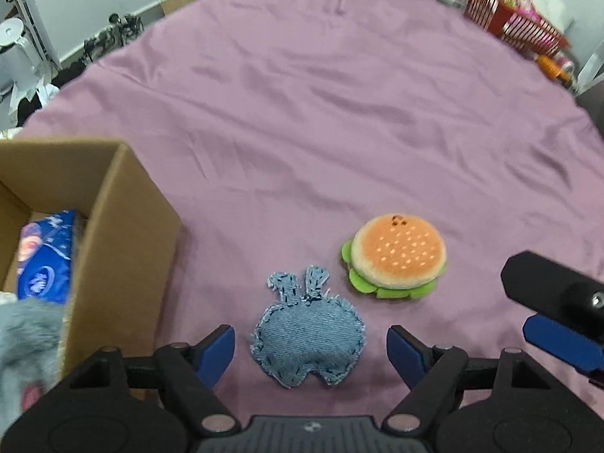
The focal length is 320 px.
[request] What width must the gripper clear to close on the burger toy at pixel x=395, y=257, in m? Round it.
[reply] 0.06 m
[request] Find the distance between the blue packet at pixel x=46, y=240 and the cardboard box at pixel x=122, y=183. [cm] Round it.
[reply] 11 cm
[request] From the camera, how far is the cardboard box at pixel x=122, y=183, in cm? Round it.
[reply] 11 cm
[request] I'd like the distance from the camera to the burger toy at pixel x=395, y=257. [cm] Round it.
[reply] 17 cm
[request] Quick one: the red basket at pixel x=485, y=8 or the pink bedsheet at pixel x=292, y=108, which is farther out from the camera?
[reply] The red basket
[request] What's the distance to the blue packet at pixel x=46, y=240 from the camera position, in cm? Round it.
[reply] 15 cm
